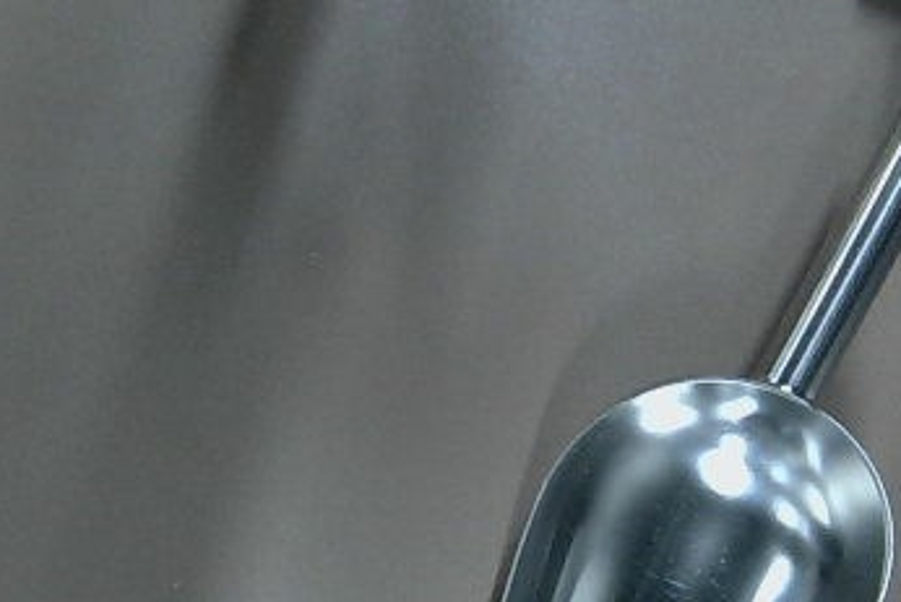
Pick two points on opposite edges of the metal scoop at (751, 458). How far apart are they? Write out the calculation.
Physical span ~ 7.9 cm
Edge pixels: (664, 386), (889, 572)
Apparent span = sqrt((889 - 664)**2 + (572 - 386)**2) = 292 px
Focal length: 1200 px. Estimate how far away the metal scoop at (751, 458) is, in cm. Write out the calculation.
Depth = focal length * physical span / apparent span = 1200 * 7.9 / 292 = 32.5 cm
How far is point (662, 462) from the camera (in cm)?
32.9
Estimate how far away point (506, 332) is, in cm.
36.1
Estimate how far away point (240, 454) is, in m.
0.358
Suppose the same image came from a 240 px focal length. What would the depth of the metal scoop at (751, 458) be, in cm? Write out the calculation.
Depth = focal length * physical span / apparent span = 240 * 7.9 / 292 = 6.5 cm
